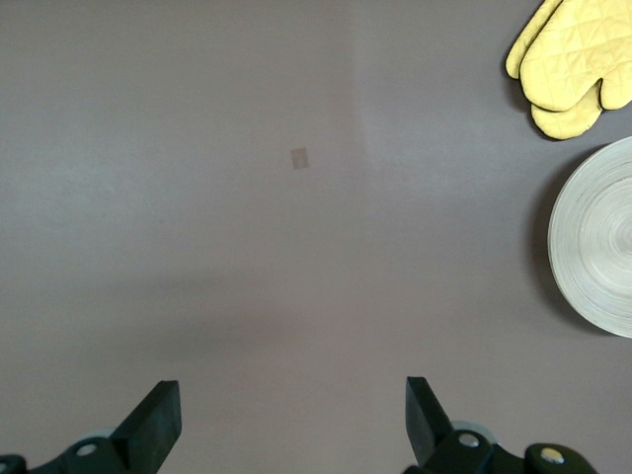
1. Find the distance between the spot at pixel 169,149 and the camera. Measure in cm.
Looks like 58.2 centimetres.
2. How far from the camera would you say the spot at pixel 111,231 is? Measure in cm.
That's 59.3 centimetres.
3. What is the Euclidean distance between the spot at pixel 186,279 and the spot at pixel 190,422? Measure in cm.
Straight line: 23.5 centimetres.
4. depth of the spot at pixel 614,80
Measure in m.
It's 0.539 metres away.
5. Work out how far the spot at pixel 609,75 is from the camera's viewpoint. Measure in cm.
53.9 centimetres.
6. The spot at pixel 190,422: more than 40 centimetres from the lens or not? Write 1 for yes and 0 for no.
1
